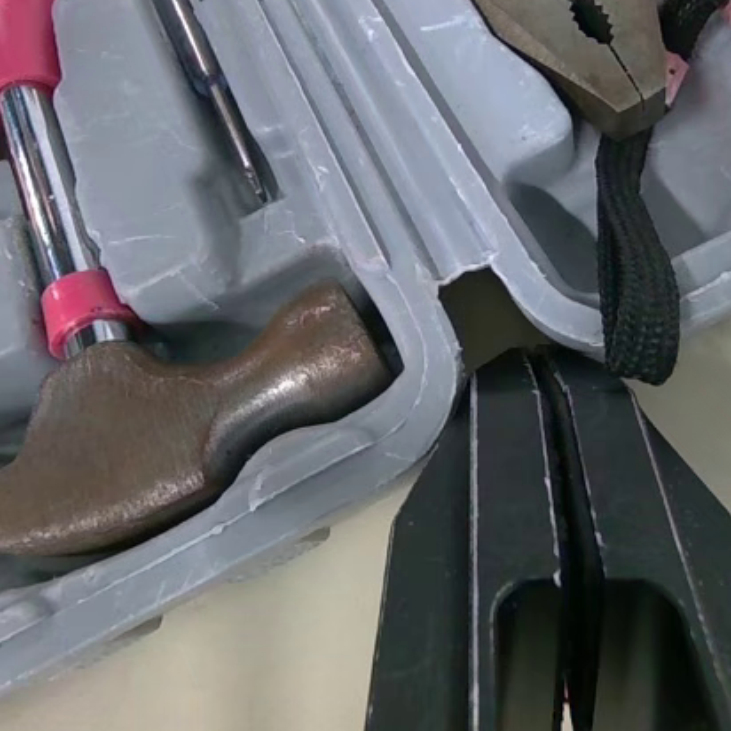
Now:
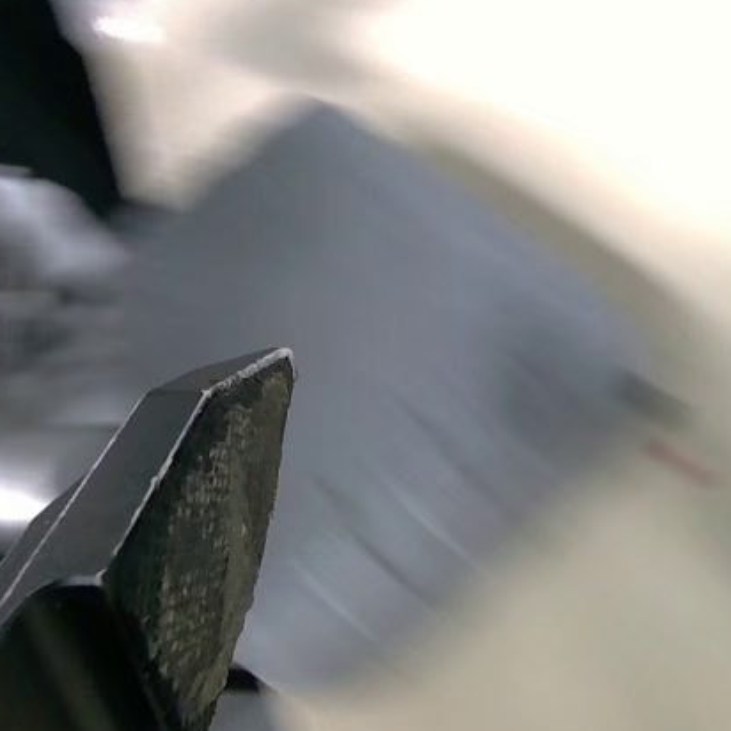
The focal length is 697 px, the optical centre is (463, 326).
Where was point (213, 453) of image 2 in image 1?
on the gripper
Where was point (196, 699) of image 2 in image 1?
on the gripper
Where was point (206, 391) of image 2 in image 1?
on the gripper
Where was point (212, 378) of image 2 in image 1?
on the gripper
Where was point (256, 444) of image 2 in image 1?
on the gripper
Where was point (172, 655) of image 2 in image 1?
on the gripper
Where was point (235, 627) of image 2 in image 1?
on the gripper
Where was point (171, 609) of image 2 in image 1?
on the gripper
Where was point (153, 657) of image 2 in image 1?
on the gripper
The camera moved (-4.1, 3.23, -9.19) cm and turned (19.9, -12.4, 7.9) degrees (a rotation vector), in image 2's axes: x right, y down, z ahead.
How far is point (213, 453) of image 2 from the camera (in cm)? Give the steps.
In image 1: it moves with the camera, so can't triangulate
Estimated depth ≈ 7.1 cm
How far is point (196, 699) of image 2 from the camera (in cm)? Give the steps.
In image 1: it moves with the camera, so can't triangulate
Estimated depth ≈ 6.5 cm
